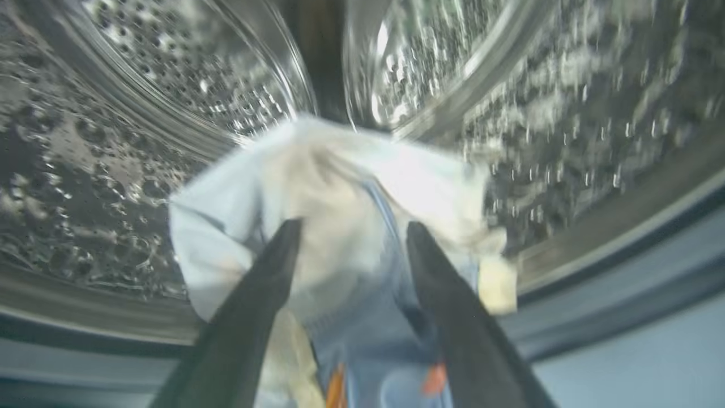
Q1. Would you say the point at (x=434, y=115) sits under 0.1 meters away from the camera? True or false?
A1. False.

